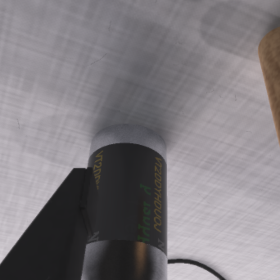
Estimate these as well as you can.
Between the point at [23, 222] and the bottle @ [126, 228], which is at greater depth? the point at [23, 222]
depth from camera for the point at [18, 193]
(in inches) 12.1 in
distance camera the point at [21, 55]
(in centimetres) 20.5 cm
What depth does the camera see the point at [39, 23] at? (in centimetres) 19.0 cm
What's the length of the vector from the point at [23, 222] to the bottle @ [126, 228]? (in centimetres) 17.4 cm
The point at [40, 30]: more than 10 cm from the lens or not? yes
